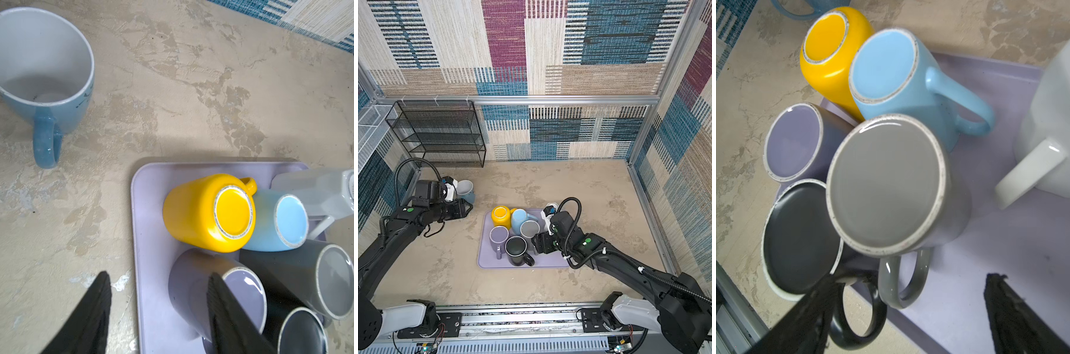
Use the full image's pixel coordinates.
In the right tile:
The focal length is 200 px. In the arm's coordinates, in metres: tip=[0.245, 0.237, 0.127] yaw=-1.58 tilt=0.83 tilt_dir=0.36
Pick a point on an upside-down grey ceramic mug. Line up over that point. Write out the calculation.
Upside-down grey ceramic mug: pixel (884, 184)
Going straight down, the gripper lands at: (950, 262)
Error right in the image ≈ -0.013 m
Error up in the image ≈ 0.048 m
Image right, in the arm's axes = (cos(yaw), sin(yaw)) = (cos(-1.58), sin(-1.58)) = (-0.009, -1.000)
Image up, in the arm's axes = (-sin(yaw), cos(yaw)) = (1.000, -0.009)
Move = error right × image right + error up × image up = -0.013 × (-0.009, -1.000) + 0.048 × (1.000, -0.009) = (0.048, 0.013) m
New position = tip + move = (0.245, 0.237) + (0.048, 0.013) = (0.293, 0.250) m
Length of the move = √(0.048² + 0.013²) = 0.050 m
Lined up already (within 0.02 m)? 0.050 ≥ 0.02, so no
